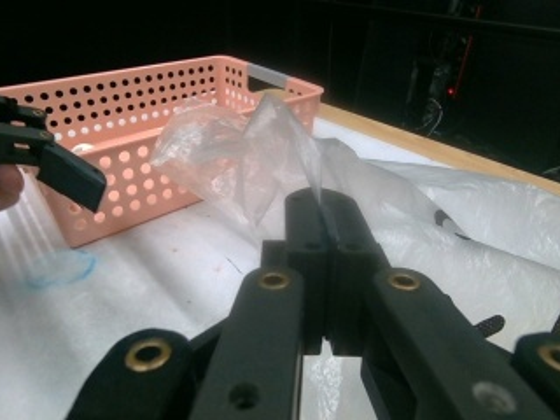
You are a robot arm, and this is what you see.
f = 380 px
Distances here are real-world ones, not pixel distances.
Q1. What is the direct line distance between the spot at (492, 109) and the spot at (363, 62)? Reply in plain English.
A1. The Euclidean distance from the spot at (492, 109) to the spot at (363, 62) measures 66.3 centimeters.

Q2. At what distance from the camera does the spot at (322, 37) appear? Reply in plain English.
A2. The range from the camera to the spot at (322, 37) is 143.0 centimeters.

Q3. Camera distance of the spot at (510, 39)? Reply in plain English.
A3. Along the camera's viewing axis, the spot at (510, 39) is 90.7 centimeters out.

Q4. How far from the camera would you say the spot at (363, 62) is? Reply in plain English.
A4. The camera is separated from the spot at (363, 62) by 147.1 centimeters.

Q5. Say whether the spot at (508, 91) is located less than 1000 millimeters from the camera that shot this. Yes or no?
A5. No.

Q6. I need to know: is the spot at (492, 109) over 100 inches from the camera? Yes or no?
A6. No.

